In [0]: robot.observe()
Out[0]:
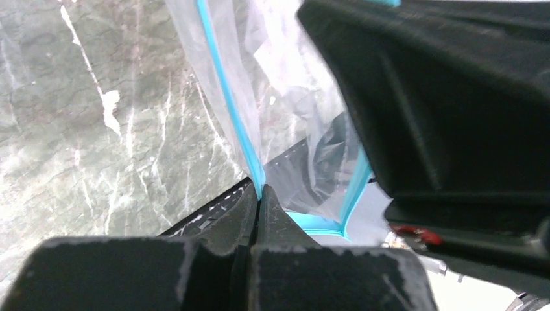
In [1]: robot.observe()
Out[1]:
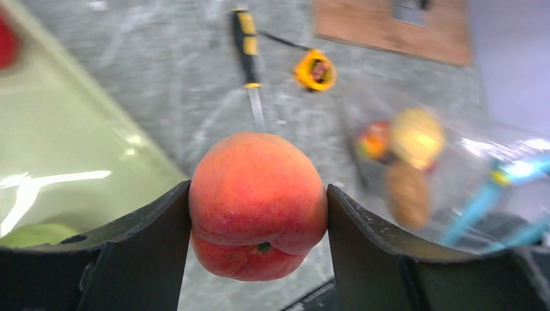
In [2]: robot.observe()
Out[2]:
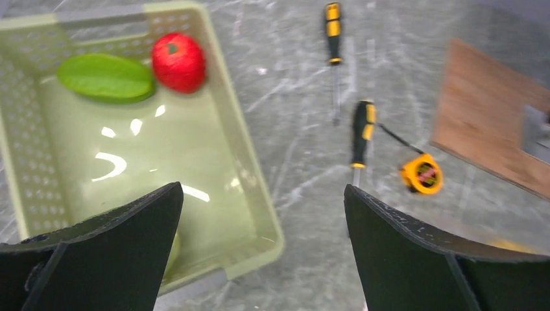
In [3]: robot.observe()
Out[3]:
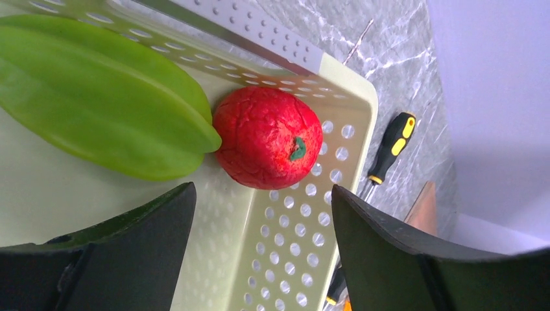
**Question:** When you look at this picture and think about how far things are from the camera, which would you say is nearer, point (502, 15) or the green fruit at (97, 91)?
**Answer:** The green fruit at (97, 91)

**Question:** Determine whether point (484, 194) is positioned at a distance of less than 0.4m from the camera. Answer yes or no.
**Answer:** No

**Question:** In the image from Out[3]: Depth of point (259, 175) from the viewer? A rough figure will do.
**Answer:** About 0.16m

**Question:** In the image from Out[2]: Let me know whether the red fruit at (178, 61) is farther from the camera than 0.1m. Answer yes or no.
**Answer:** Yes

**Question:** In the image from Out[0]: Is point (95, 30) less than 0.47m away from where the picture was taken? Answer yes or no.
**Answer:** Yes

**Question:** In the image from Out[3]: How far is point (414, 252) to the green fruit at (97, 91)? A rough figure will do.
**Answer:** About 0.11m

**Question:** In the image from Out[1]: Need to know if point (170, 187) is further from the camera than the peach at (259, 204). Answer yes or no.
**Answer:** Yes

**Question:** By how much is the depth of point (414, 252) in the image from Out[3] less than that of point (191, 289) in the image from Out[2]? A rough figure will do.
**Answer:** 0.19m

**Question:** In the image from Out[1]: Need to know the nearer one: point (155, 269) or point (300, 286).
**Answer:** Point (155, 269)

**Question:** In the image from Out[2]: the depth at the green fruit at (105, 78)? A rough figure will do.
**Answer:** About 0.31m

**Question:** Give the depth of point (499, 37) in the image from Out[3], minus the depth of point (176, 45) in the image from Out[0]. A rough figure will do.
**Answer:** 0.12m

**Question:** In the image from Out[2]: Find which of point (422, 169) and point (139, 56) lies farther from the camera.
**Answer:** Point (422, 169)

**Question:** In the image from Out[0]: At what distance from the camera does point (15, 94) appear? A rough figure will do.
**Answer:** About 0.17m

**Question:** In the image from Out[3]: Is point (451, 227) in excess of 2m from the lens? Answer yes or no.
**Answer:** No

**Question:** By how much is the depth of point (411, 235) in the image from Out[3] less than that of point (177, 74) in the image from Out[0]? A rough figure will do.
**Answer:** 0.16m

